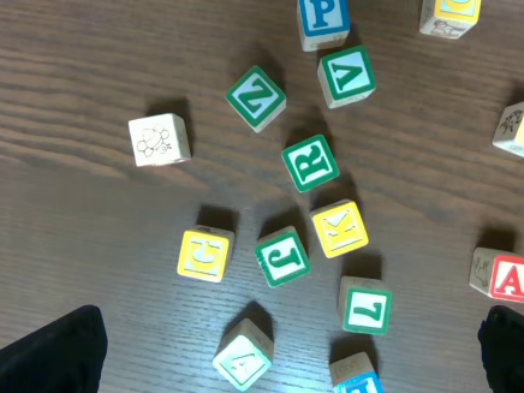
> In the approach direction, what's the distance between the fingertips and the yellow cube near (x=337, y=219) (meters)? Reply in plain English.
The fingertips would come level with the yellow cube near (x=337, y=219) after a forward move of 0.151 meters.
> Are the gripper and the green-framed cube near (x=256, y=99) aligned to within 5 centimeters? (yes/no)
Yes.
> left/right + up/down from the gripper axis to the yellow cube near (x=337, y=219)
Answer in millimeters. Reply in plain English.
The alignment correction needed for the yellow cube near (x=337, y=219) in the tool frame is 31 millimeters right and 57 millimeters down.
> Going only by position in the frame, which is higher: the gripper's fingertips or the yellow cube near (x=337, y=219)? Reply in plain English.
In the frame, the yellow cube near (x=337, y=219) appears higher than the gripper's fingertips.
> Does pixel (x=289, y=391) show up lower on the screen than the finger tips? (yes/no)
Yes.
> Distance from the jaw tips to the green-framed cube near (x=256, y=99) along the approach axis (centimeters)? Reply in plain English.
In the pointing direction, the distance still to close between the jaws and the green-framed cube near (x=256, y=99) is 18.2 centimeters.
